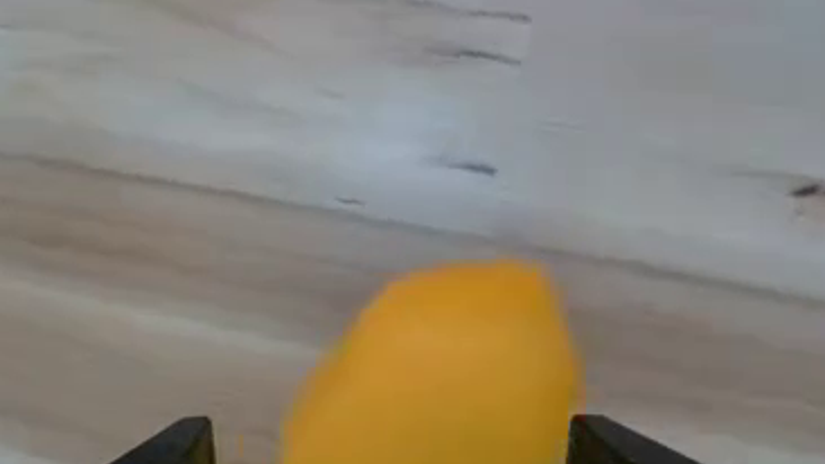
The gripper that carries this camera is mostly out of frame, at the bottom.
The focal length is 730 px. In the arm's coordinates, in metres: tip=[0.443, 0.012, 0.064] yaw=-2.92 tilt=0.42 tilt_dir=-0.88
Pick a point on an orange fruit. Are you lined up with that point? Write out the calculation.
Orange fruit: at (422, 435)
Going straight down, the gripper lands at: (408, 432)
Offset right in the image ~ 0.003 m
Offset up in the image ~ -0.001 m
Image right, in the arm's axes = (cos(yaw), sin(yaw)) = (cos(-2.92), sin(-2.92)) = (-0.976, -0.220)
Image up, in the arm's axes = (-sin(yaw), cos(yaw)) = (0.220, -0.976)
Move = offset right * image right + offset up * image up = 0.003 * (-0.976, -0.220) + (-0.001) * (0.220, -0.976) = (-0.003, 0.000) m
Goal = tip + move = (0.443, 0.012) + (-0.003, 0.000) = (0.440, 0.012) m
Distance to move = sqrt((-0.003)**2 + 0.000**2) = 0.003 m
Lined up (within 0.02 m)? 0.003 < 0.02, so yes
